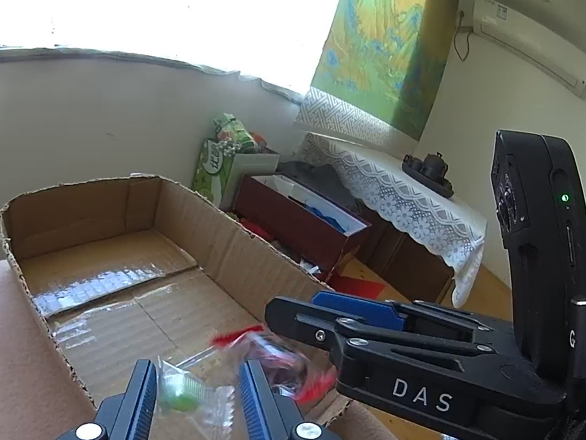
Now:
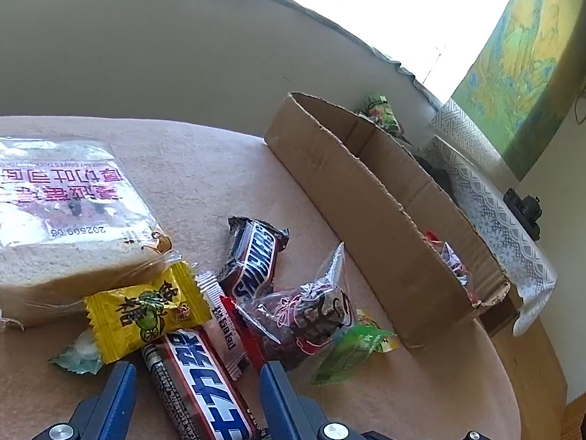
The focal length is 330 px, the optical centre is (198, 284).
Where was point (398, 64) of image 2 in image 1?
[236, 73]
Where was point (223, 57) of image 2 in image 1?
[32, 141]
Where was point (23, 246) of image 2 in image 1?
out of view
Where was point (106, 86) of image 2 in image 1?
out of view
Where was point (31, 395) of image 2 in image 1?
out of view
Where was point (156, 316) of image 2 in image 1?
out of view
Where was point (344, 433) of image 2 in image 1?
on the gripper
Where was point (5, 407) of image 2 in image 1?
out of view
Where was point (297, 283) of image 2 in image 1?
out of view
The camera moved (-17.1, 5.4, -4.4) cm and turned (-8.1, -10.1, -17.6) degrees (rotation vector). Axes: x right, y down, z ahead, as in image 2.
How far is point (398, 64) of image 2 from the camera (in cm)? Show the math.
Match in image 1: (236, 73)
Lens distortion: too large to triangulate
Depth ≈ 63.8 cm
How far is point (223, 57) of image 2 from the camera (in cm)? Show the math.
Match in image 1: (32, 141)
Lens distortion: too large to triangulate
Depth ≈ 56.8 cm
